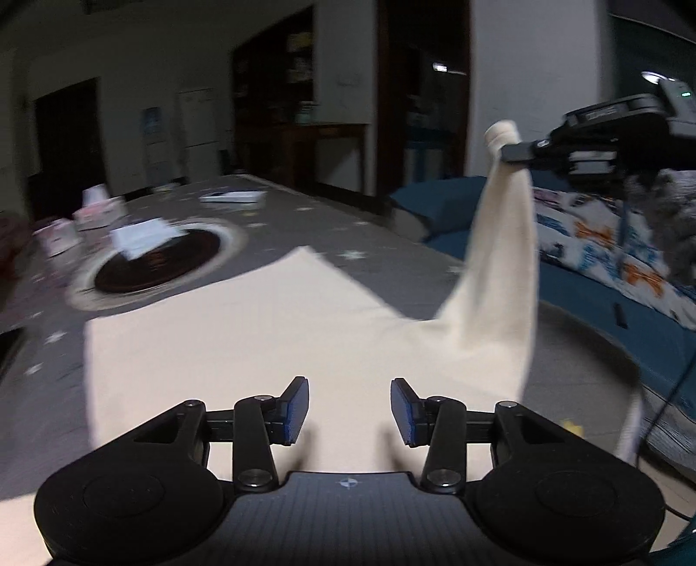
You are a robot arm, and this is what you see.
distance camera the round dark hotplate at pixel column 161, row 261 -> approx. 0.433 meters
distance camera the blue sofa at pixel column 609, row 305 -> approx. 0.891 meters
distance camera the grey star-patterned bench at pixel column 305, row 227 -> approx. 0.518 meters
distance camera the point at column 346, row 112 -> approx. 2.404 meters
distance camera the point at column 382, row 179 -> approx. 2.471 meters
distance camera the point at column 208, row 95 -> approx. 3.378 meters
